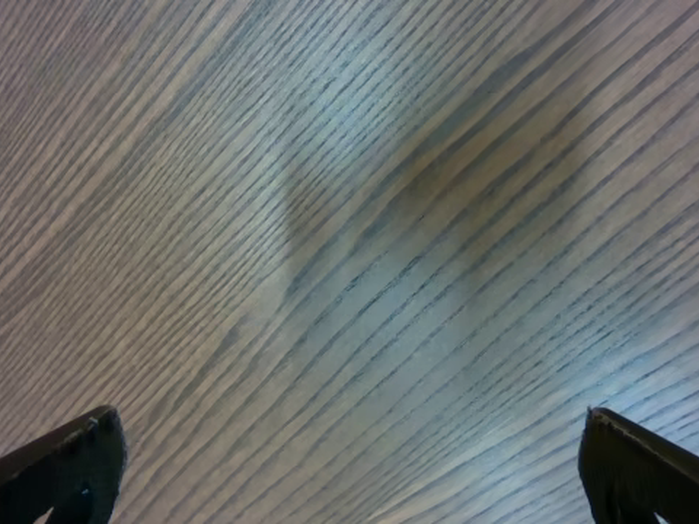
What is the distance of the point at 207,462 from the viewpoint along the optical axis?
250 mm

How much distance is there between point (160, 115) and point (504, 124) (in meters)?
0.143

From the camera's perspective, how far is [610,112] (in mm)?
176

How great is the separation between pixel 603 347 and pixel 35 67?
0.274 m

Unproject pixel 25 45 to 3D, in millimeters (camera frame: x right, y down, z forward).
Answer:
(-140, -94, 202)

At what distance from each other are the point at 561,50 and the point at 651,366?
136 mm

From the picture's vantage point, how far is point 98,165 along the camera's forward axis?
212 mm

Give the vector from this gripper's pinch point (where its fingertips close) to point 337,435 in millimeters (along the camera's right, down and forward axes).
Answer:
(-6, 51, 138)

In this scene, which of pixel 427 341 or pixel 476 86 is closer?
pixel 476 86

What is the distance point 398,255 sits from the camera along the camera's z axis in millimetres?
203

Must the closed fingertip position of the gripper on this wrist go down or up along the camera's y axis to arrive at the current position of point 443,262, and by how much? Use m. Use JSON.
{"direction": "up", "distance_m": 0.034}

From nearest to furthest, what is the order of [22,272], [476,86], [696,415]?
[476,86] < [696,415] < [22,272]

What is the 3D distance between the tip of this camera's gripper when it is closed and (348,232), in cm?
11.8

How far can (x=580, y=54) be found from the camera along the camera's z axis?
172 mm

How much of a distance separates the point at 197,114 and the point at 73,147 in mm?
62

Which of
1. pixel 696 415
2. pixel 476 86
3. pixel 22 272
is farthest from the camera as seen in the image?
pixel 22 272

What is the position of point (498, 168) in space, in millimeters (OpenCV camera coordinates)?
(59, -37, 187)

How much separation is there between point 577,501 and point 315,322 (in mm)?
152

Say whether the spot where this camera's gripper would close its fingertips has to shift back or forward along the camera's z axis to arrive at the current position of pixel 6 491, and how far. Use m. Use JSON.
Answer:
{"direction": "back", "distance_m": 0.031}

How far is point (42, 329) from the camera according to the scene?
0.242m

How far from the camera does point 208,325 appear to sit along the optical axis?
0.226 meters

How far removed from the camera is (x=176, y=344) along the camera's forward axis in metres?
0.232

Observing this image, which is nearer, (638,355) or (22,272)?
(638,355)

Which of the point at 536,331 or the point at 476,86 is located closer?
the point at 476,86

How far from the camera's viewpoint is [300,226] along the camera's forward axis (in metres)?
0.206

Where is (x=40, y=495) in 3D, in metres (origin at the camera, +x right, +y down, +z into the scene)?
(-0.046, 0.035, 0.070)

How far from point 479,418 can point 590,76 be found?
0.151 m
